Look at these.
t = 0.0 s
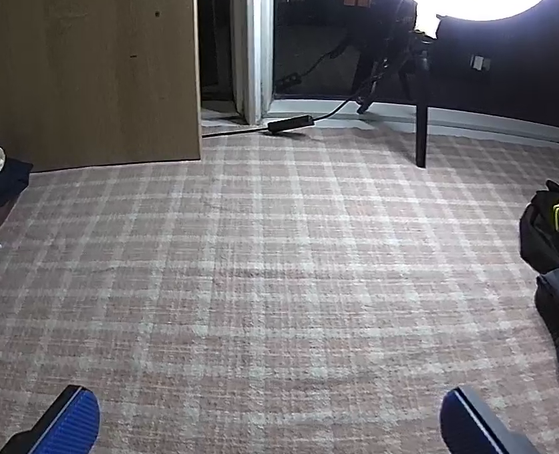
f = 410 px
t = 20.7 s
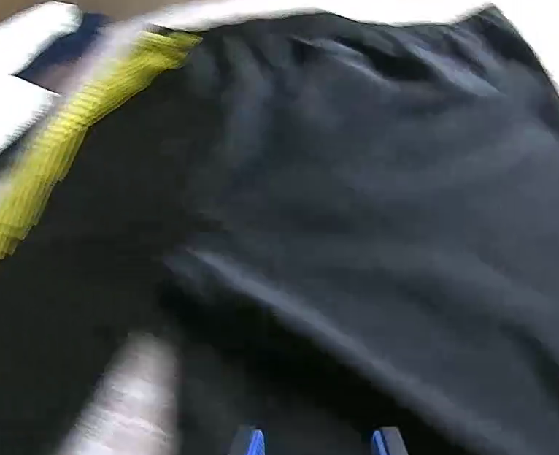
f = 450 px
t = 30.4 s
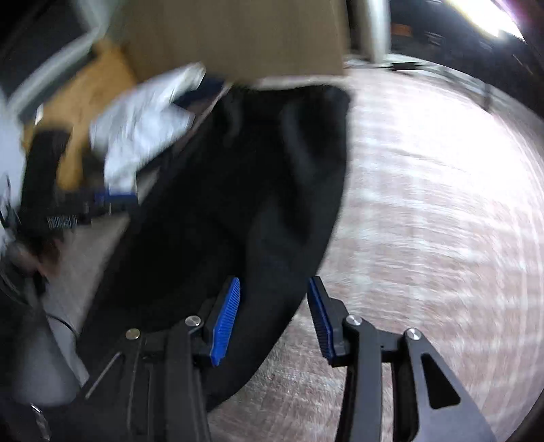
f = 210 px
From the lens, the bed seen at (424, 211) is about 6 inches away.
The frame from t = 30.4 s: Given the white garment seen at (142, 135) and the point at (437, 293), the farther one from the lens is the white garment seen at (142, 135).
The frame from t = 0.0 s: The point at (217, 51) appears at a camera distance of 24 inches.
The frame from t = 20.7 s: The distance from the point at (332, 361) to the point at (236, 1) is 15 inches.
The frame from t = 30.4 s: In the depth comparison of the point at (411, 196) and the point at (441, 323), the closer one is the point at (441, 323).
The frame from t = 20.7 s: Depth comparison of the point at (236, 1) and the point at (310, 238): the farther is the point at (236, 1).
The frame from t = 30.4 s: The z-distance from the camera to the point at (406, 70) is 11 inches.
